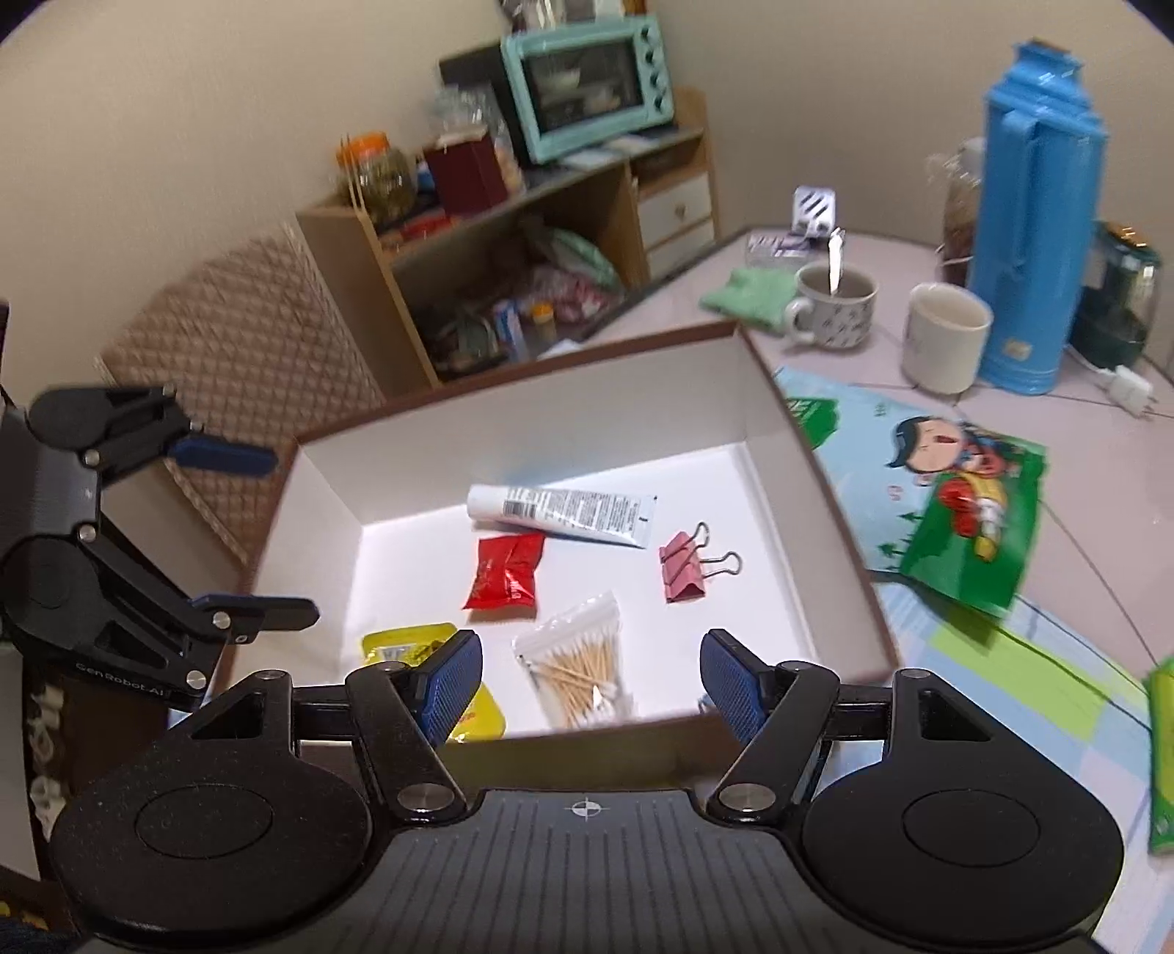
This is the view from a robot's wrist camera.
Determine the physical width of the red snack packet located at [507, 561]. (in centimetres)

I'd say 4.0 centimetres.

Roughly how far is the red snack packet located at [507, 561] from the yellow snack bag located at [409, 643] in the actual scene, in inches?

Best guess: 3.5 inches.

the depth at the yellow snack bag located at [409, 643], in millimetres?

Maybe 351 millimetres.

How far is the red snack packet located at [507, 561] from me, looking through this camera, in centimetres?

The red snack packet located at [507, 561] sits about 37.9 centimetres away.

